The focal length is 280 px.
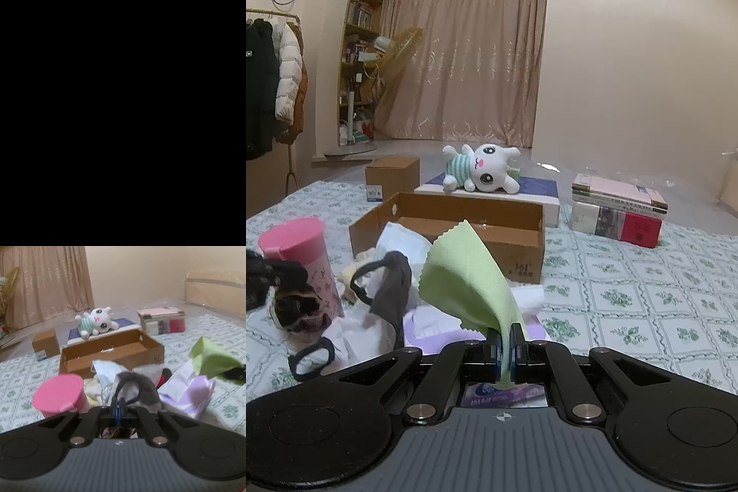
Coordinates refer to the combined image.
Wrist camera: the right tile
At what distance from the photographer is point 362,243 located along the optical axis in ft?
1.499

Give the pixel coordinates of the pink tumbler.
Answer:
(301, 257)

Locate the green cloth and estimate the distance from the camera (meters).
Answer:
(468,285), 0.134 meters

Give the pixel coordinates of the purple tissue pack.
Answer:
(500,393)

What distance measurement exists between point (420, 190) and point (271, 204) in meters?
1.452

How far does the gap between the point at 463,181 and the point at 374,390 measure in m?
0.644

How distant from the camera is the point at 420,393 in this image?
6.1 centimetres

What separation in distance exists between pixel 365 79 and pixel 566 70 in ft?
4.484

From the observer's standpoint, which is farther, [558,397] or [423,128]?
[423,128]

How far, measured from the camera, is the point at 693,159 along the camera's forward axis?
1.277 m

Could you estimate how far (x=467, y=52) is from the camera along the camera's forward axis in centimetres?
186.1

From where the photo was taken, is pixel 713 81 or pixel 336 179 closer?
pixel 336 179

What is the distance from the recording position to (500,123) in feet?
6.875

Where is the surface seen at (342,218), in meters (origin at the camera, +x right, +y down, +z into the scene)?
(-0.379, -0.074, 0.641)

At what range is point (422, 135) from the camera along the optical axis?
2.218 m

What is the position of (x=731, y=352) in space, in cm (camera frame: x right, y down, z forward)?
(36.1, 15.6, 28.7)

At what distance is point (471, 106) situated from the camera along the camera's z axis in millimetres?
2057

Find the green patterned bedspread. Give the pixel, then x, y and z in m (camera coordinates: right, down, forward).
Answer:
(655,303), at (0.265, 0.091, 0.397)

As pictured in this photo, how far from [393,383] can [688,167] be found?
1.767m

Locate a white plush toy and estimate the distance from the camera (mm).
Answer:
(483, 168), 645 mm

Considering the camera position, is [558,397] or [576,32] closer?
[558,397]

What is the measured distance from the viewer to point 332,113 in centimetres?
166.7

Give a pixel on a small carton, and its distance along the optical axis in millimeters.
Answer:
(391, 176), 727 millimeters
